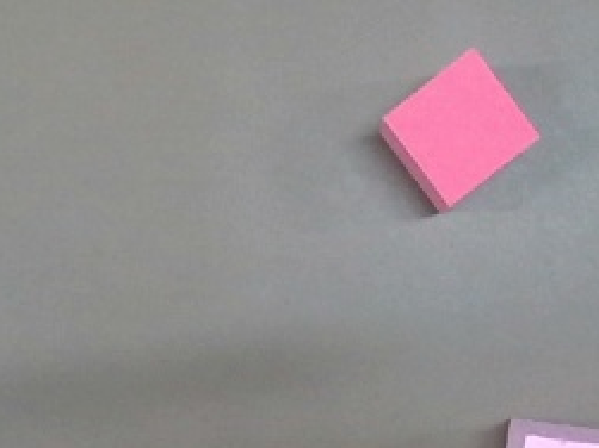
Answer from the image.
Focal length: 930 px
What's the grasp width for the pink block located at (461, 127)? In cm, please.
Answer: 6.4cm
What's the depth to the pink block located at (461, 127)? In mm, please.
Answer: 481mm
